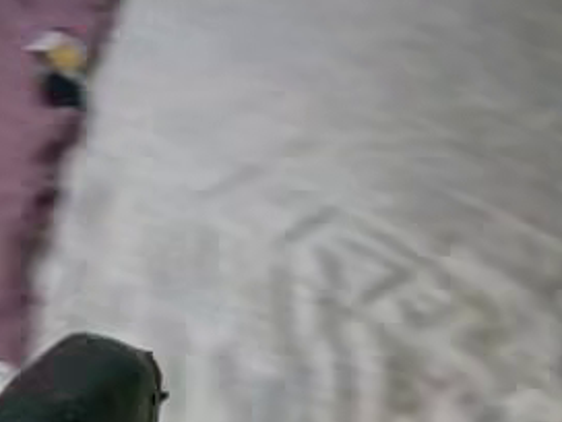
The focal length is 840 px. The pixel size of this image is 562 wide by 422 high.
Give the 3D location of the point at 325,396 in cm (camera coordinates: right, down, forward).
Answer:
(3.0, 12.4, 55.4)

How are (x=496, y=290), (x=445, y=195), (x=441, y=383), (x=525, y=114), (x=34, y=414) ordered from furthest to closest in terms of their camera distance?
(x=525, y=114), (x=445, y=195), (x=496, y=290), (x=441, y=383), (x=34, y=414)

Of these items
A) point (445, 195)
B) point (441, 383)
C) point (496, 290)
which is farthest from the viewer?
point (445, 195)

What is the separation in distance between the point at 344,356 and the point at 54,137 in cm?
34.4

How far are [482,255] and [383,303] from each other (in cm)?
11.2

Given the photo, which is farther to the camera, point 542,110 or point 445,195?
point 542,110

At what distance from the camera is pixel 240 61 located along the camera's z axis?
96.1 centimetres

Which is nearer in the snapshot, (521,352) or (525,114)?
(521,352)

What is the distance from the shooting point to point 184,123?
844 millimetres

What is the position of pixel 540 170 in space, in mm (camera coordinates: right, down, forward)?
(254, -39, 814)

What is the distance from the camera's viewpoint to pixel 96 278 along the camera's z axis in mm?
644

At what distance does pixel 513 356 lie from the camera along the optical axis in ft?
1.949

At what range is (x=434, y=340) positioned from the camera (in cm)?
60.5

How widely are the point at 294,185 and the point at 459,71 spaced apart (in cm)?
32.1

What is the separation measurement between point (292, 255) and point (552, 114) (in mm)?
394

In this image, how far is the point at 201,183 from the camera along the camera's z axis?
76.0 cm

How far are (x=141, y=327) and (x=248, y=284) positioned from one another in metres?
0.091

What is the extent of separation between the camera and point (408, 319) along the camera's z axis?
0.623 metres

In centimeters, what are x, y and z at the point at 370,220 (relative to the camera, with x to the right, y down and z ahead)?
(7.8, 0.9, 72.7)

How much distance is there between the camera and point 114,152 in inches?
31.24

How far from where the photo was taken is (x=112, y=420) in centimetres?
8.2

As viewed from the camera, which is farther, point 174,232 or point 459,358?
point 174,232

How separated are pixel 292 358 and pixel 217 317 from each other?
68mm
